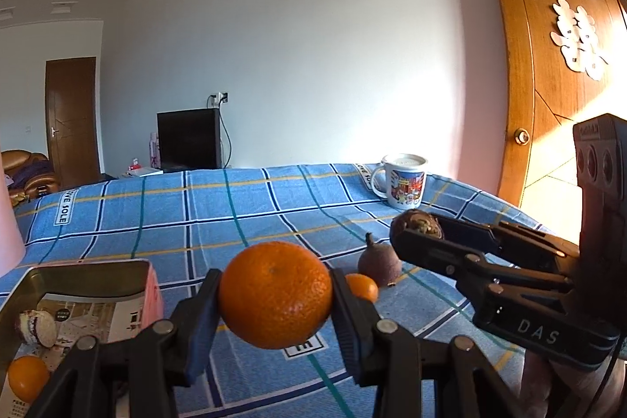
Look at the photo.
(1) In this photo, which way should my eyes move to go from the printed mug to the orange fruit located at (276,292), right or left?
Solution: left
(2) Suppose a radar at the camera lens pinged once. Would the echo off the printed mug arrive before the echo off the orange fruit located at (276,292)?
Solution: no
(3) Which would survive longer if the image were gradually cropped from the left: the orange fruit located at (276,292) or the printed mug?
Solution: the printed mug
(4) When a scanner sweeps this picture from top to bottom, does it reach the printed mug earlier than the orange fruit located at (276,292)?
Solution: yes
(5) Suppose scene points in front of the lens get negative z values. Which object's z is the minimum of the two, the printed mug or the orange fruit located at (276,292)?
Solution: the printed mug
